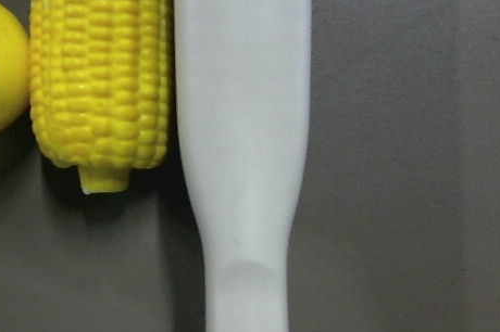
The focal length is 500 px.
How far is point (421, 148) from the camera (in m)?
0.20
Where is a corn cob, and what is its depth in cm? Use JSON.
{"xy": [101, 45], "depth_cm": 15.8}
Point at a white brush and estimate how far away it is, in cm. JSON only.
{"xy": [244, 119], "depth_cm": 13.1}
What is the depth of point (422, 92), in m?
0.19
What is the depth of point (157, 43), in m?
0.17
